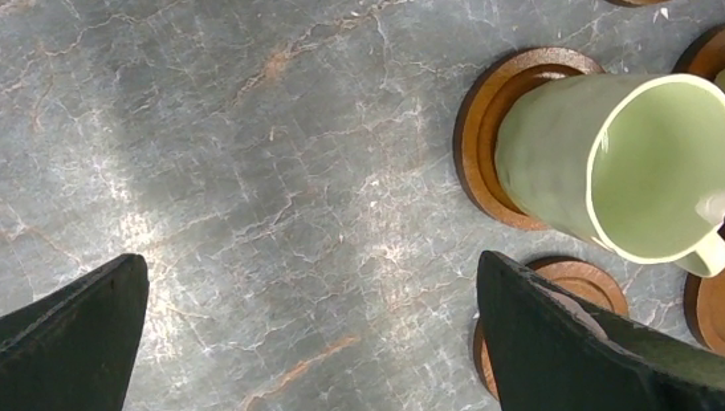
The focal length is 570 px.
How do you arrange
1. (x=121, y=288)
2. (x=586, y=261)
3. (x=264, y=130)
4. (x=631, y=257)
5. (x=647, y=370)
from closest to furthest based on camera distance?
(x=647, y=370) → (x=121, y=288) → (x=631, y=257) → (x=264, y=130) → (x=586, y=261)

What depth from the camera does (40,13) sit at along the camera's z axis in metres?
0.261

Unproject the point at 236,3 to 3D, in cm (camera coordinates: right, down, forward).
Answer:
(-6.5, -10.4, 28.9)

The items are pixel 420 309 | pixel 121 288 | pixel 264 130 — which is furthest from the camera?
pixel 420 309

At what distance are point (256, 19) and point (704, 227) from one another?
0.245 metres

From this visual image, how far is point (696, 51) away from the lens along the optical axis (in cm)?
37.3

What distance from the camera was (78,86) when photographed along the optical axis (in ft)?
0.898

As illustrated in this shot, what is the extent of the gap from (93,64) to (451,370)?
28.0 cm

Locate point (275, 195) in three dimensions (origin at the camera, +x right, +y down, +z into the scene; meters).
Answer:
(-0.049, -0.006, 0.317)

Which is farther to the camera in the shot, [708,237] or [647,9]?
[647,9]

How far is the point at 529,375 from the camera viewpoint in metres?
0.116

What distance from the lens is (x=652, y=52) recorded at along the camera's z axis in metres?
0.372

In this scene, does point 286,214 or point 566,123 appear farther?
point 286,214

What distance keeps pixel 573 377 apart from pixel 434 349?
280 millimetres

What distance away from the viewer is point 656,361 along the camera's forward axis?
3.27 inches

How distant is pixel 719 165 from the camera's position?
0.952 feet

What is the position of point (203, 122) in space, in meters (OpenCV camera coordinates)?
(-0.084, -0.044, 0.297)

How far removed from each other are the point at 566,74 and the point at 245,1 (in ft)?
0.620

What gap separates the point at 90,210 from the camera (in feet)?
0.945

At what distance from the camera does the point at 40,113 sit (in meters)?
0.271

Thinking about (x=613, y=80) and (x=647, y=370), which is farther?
(x=613, y=80)

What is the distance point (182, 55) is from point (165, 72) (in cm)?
1.3

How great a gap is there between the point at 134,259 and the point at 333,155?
19.3 cm
